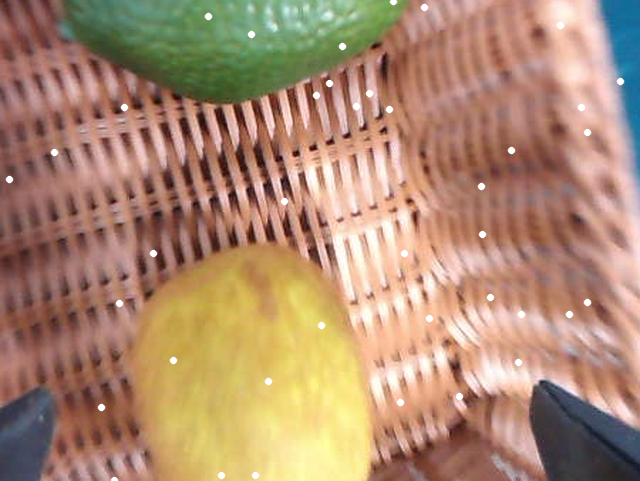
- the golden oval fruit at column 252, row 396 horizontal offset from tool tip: left 0.01 m
